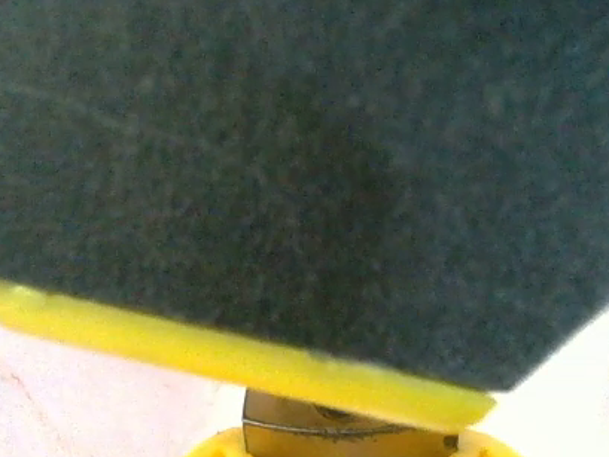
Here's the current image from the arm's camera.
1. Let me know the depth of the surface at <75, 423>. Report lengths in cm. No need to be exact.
23
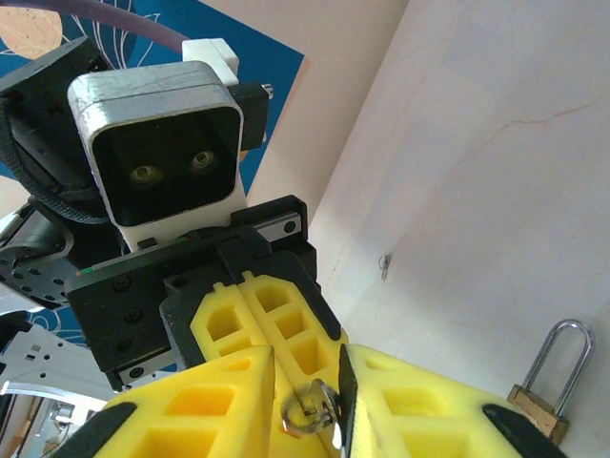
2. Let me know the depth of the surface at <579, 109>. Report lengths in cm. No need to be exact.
25
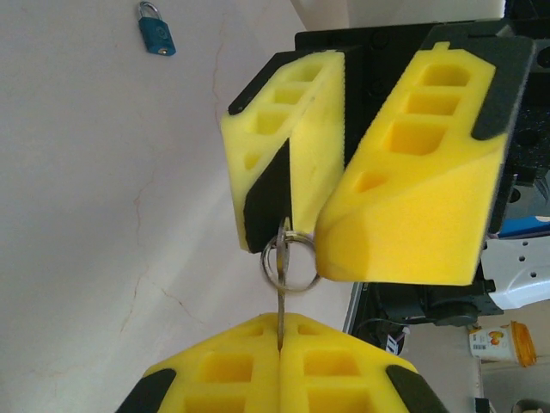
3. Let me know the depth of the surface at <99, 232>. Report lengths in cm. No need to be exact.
20
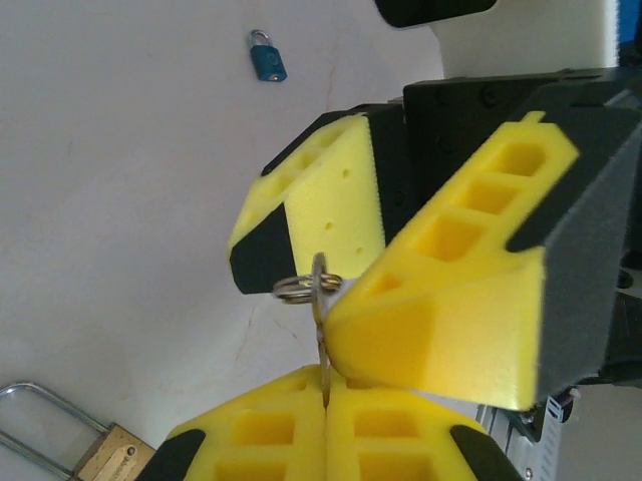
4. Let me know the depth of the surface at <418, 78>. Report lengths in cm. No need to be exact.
46
